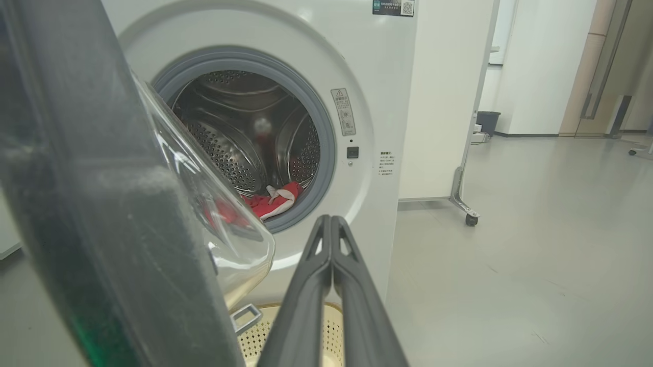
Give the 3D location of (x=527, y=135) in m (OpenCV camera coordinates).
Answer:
(2.058, -0.451, 2.501)

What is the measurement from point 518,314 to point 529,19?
2.670 m

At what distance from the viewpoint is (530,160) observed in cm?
183.8

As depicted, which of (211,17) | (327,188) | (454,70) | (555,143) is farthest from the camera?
(555,143)

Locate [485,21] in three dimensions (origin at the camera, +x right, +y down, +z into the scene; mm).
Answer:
(537, -531, 812)

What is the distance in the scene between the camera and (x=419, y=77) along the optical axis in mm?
879

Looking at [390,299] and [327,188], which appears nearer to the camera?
[327,188]

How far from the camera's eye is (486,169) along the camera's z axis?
1.626 m

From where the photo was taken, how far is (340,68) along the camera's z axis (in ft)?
1.165

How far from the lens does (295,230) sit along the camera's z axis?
0.455 metres

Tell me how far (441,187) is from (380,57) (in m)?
0.883

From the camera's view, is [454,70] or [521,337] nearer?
[521,337]

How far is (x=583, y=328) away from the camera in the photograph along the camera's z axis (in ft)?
1.860

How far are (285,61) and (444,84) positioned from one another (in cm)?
75.4

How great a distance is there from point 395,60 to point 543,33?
9.223 feet

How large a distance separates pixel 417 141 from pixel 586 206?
38.14 inches

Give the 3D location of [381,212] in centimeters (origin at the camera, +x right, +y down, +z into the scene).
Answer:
(9.9, 6.0, 44.7)

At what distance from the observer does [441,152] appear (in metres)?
1.012

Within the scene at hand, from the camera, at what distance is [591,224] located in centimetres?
101.2

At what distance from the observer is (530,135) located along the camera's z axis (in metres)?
2.505

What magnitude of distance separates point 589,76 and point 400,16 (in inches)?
128.47

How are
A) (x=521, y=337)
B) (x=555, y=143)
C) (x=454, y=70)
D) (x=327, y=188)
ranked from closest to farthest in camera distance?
(x=327, y=188)
(x=521, y=337)
(x=454, y=70)
(x=555, y=143)

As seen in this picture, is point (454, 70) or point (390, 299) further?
point (454, 70)
